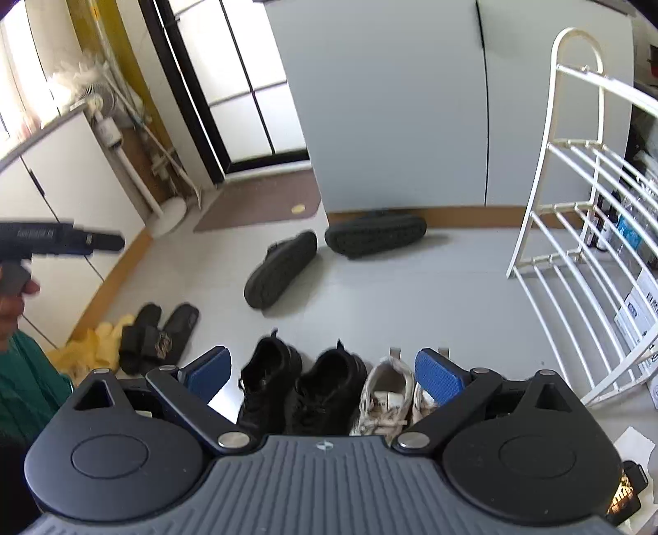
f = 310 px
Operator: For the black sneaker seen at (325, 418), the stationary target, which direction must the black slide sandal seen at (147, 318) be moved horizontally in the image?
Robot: right
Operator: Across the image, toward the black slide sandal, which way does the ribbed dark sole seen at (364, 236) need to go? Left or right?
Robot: left
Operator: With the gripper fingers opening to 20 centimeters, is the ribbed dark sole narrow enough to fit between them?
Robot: yes
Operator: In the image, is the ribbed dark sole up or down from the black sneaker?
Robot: up
